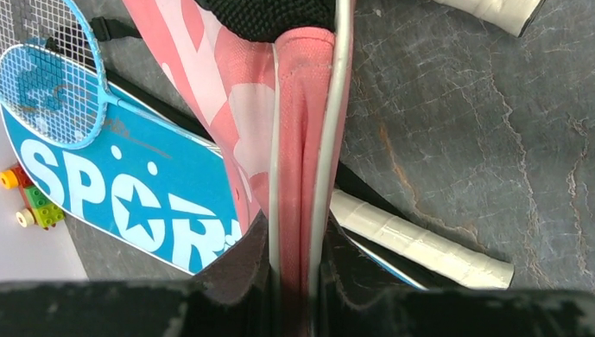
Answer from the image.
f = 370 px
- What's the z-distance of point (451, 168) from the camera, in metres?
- about 0.268 metres
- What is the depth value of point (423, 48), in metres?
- about 0.247 metres
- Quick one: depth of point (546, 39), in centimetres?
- about 21.3 centimetres
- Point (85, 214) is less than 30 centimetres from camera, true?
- no
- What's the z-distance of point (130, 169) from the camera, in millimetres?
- about 439 millimetres
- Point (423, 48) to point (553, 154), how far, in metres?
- about 0.107 metres
